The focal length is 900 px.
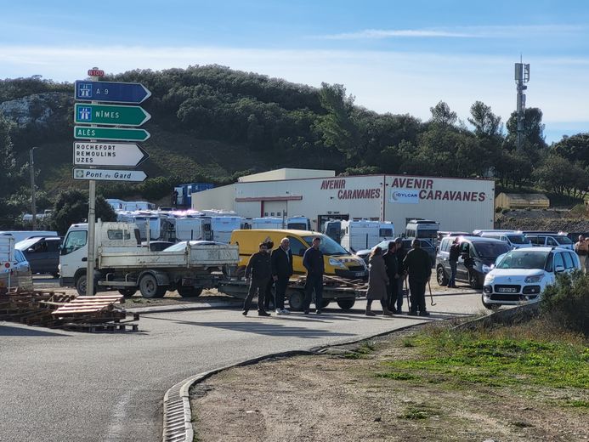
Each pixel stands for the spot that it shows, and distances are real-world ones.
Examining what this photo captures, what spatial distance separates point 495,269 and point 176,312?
8.42 metres

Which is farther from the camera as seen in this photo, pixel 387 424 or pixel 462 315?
pixel 462 315

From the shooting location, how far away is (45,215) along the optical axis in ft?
219

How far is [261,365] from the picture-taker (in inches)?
486

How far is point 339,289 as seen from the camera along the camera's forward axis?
22.6 m

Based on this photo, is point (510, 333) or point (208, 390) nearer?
point (208, 390)

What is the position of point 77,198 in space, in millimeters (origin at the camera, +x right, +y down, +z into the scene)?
(-14797, -1538, 61469)

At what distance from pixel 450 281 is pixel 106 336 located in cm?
1827

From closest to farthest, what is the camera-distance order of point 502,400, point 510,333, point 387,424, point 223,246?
point 387,424, point 502,400, point 510,333, point 223,246

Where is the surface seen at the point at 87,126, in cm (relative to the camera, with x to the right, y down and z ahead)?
(-499, -228, 2166)

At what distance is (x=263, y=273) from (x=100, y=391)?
10756 millimetres

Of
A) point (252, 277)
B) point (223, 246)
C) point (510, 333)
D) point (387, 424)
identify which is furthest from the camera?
point (223, 246)

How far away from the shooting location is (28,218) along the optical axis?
68.2 metres

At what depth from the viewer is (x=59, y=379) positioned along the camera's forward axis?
35.4 feet

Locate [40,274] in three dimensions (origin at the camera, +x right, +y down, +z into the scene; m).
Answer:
(-11.11, 2.36, 39.34)

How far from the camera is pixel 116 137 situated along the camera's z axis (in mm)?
21625

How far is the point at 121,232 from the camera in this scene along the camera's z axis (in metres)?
27.6

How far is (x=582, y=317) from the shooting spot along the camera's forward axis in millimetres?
18000

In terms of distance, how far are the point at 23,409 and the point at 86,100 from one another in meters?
13.8

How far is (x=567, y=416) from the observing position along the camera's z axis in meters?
8.84

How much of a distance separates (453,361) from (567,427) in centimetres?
475

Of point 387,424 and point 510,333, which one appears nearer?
point 387,424

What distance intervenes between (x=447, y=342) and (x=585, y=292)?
14.3 ft
